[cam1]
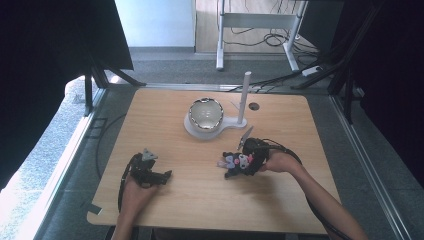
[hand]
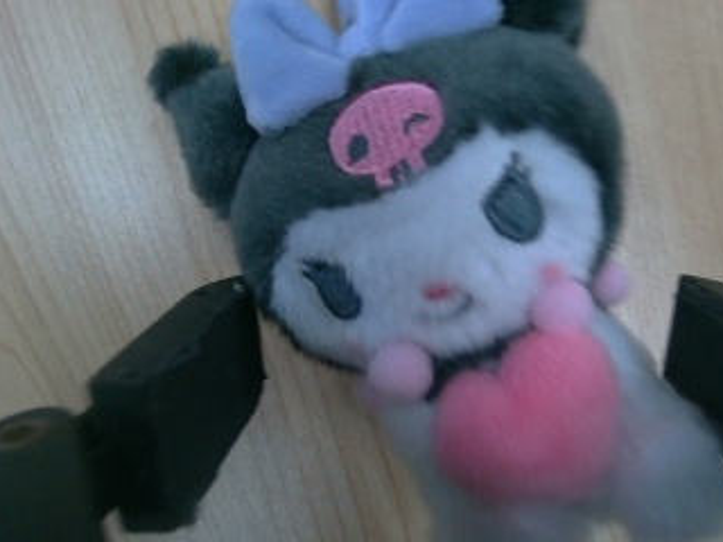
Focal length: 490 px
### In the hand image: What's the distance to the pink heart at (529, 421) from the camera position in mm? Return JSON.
{"estimate_mm": 64}

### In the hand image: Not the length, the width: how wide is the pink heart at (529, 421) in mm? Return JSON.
{"estimate_mm": 24}

